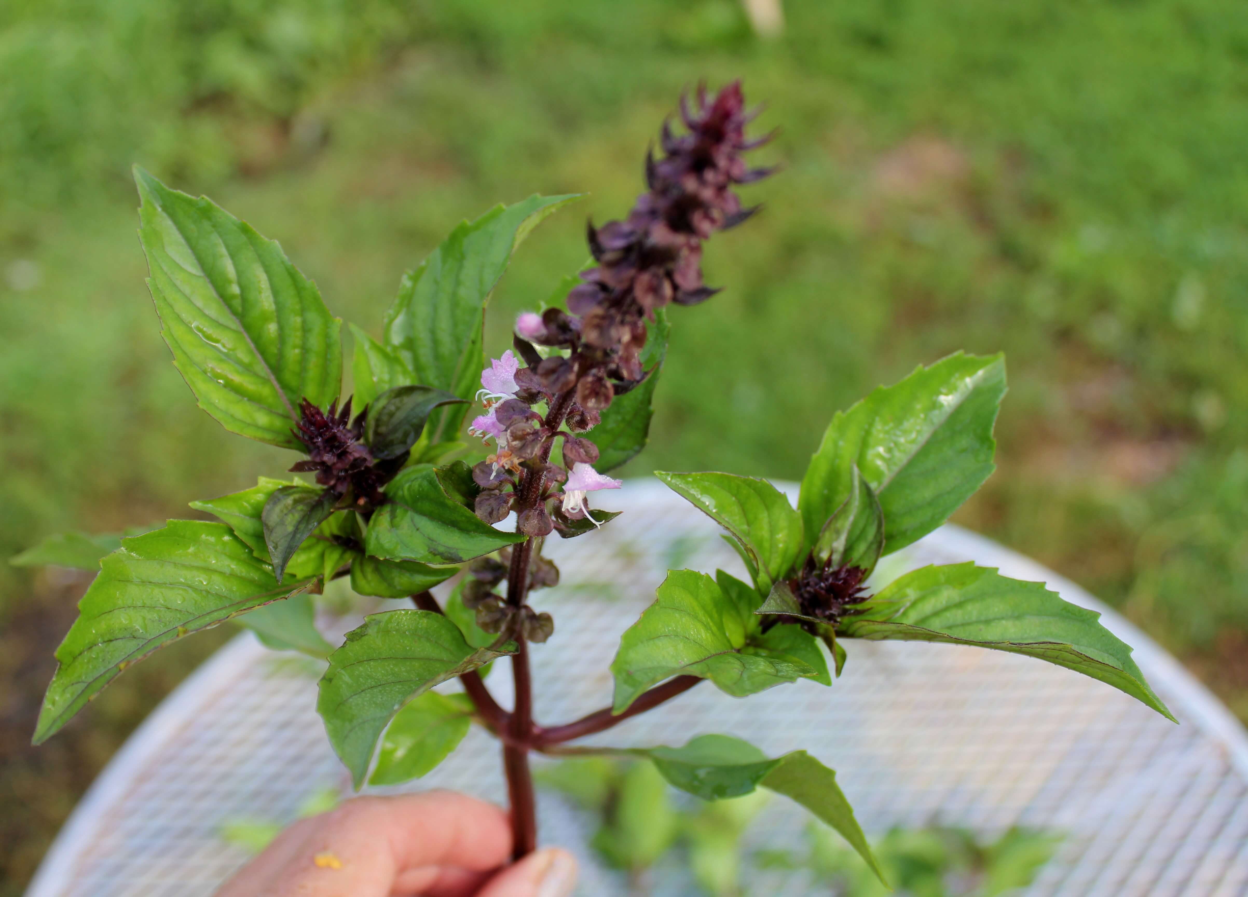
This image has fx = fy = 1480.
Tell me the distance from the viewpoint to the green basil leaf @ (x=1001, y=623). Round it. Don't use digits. Twenty-four centimetres
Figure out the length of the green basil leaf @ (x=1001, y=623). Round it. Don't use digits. Five centimetres
